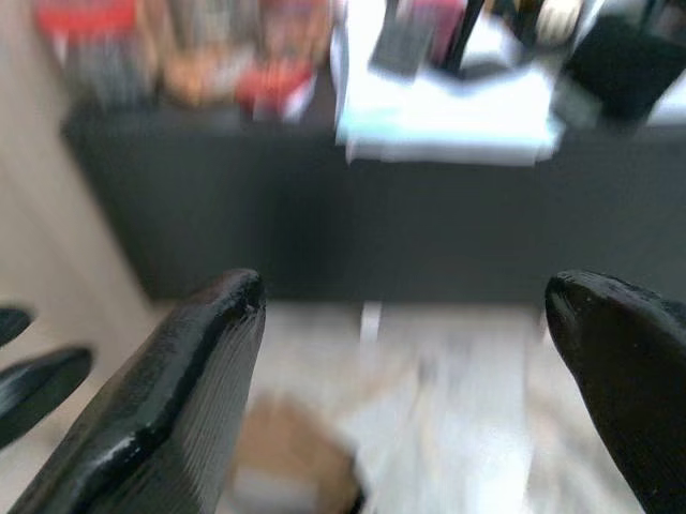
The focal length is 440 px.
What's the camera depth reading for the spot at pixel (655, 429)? 2.6 inches
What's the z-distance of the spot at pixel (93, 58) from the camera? 19.6 inches
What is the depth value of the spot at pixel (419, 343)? 36.4 inches
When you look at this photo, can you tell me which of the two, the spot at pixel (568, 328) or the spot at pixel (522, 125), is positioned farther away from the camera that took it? The spot at pixel (522, 125)
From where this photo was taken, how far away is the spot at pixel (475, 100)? 17.8 inches
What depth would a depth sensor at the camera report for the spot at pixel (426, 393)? 33.6 inches
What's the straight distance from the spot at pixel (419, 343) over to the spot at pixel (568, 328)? 34.0 inches
